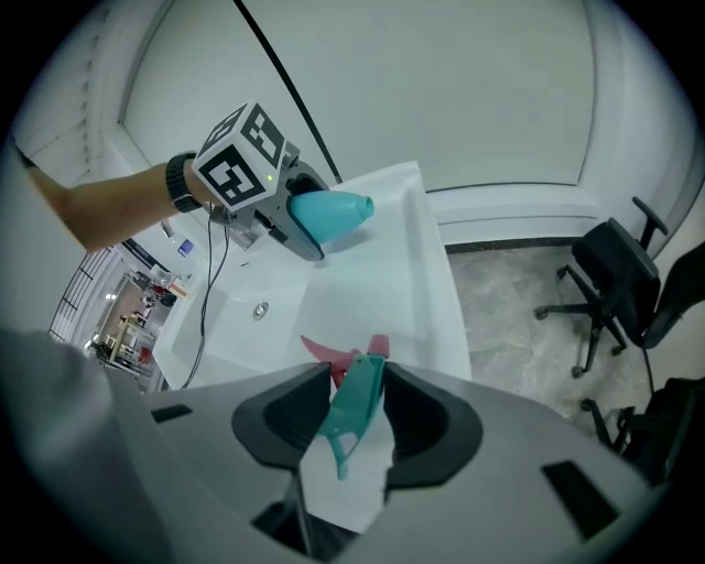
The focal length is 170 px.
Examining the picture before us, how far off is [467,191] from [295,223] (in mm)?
1155

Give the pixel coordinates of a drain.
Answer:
(259,311)

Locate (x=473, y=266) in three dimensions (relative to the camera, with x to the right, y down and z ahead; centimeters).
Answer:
(80.8, -10.0, 100.0)

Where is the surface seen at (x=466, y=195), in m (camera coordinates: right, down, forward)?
(0.692, -0.533, 0.856)

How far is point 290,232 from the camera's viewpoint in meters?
0.184

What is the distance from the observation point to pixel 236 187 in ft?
0.394

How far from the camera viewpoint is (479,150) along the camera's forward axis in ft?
2.199

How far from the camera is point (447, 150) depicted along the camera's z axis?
728 millimetres

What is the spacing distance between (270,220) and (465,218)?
1.093 meters

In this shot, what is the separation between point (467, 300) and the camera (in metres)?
0.926

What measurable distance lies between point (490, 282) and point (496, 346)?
407 millimetres

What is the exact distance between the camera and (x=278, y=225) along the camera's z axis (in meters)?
0.173

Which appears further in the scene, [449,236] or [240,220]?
[449,236]

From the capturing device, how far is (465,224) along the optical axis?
898 millimetres

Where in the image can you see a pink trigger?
(327, 350)

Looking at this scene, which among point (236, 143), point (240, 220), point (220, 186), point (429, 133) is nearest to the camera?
point (236, 143)

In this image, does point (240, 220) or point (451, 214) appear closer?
point (240, 220)

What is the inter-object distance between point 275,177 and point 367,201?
0.108 meters

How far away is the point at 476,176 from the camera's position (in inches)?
31.61
